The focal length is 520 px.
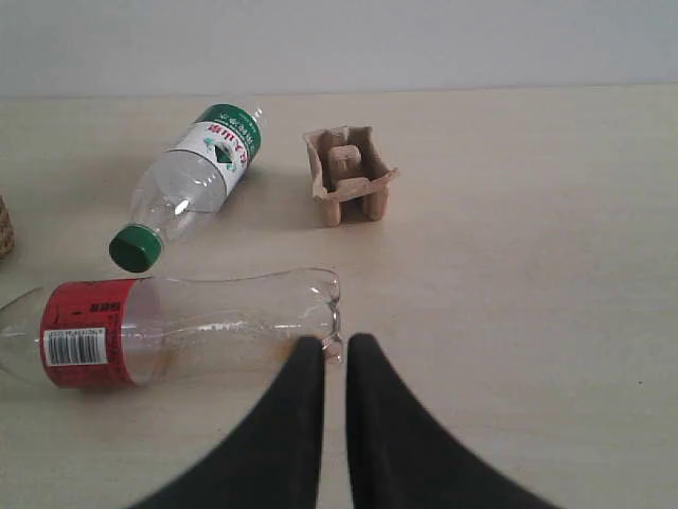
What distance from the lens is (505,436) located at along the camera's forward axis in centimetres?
28.3

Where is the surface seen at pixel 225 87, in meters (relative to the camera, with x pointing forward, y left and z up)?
(0.662, 0.142, 0.183)

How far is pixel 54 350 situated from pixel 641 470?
1.025 ft

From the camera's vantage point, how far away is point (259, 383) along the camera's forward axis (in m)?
0.318

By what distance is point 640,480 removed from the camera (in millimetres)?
261

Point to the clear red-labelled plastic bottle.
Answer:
(213,318)

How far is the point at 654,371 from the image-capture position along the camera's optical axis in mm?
310

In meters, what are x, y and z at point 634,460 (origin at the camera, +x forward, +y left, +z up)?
(0.268, -0.151, -0.116)

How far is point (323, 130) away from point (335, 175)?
0.055m

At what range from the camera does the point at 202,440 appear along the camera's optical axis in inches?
11.43

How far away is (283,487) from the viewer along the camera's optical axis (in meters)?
0.063

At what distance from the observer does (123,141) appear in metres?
0.578

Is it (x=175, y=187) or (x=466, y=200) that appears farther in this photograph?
(x=466, y=200)

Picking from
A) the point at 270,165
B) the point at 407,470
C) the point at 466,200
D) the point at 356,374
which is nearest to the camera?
the point at 407,470

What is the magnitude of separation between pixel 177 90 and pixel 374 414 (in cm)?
65.7

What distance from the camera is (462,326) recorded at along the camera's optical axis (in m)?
0.344

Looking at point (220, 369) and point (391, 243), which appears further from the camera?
point (391, 243)

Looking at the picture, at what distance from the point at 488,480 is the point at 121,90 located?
2.327ft
